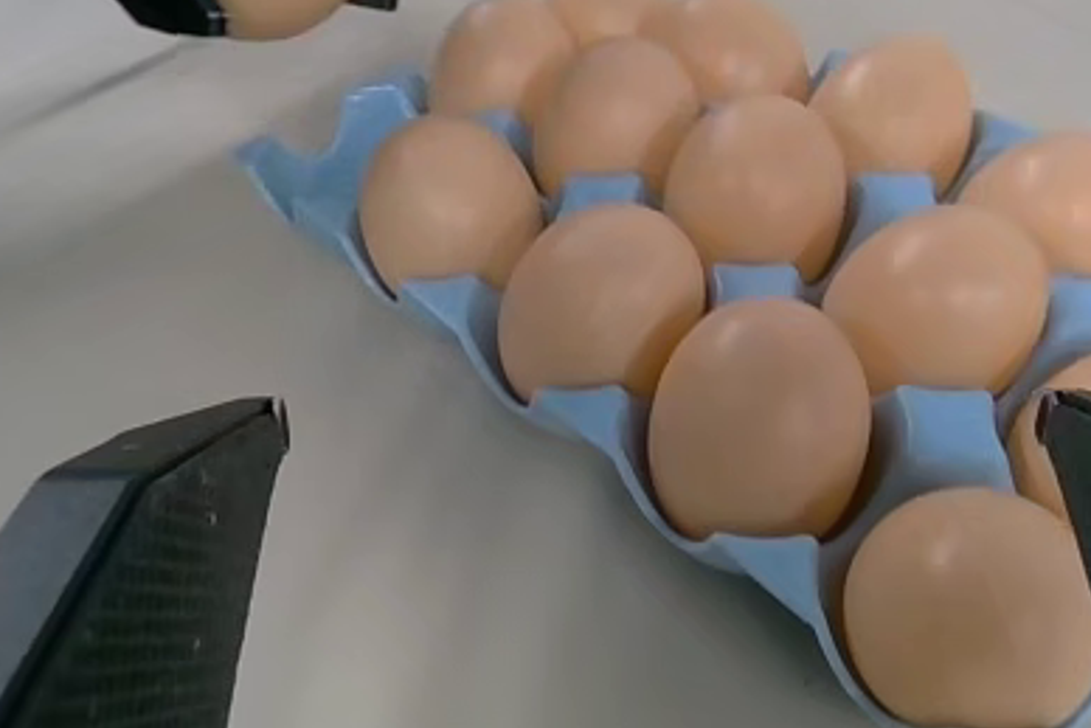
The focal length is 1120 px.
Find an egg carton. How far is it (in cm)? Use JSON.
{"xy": [937, 437], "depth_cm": 19.2}
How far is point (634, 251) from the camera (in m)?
0.21
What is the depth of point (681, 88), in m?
0.26
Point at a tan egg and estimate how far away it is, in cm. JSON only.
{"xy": [760, 403], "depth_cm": 18.2}
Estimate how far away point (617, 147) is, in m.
0.25
